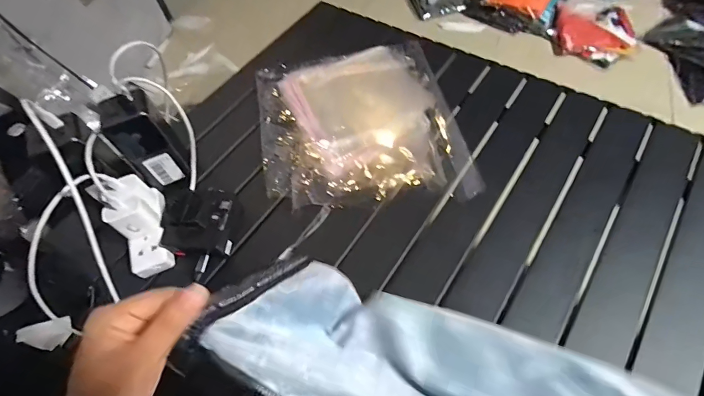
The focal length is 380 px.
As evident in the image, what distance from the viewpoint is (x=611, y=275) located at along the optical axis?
0.40 meters

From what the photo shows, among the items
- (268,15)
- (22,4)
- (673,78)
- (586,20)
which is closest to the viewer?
(22,4)

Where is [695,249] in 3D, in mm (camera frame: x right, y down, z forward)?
(376, 57, 411)

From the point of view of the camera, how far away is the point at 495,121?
1.738ft

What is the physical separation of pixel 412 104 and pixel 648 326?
37.3 cm

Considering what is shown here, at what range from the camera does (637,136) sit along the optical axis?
49.7cm

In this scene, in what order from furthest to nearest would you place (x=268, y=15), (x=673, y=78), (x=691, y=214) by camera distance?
(x=268, y=15), (x=673, y=78), (x=691, y=214)

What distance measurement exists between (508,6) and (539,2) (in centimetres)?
9.6

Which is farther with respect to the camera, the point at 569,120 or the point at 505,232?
the point at 569,120

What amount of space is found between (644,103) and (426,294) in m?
1.04

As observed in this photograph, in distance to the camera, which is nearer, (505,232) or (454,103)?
(505,232)

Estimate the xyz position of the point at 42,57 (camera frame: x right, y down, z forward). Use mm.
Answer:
(-854, -389, 1037)

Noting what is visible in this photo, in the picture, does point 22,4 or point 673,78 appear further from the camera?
point 673,78

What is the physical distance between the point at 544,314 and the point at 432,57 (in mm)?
407

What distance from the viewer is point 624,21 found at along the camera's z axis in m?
1.20

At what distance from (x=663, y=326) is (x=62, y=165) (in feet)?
1.97

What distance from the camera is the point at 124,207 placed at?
426mm

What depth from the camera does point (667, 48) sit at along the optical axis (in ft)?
3.79

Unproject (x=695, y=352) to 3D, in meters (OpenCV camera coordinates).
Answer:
(0.335, 0.151, 0.366)

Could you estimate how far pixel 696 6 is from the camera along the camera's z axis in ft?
3.93

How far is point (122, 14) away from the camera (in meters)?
1.21

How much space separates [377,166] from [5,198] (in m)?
0.76

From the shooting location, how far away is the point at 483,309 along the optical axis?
1.304ft
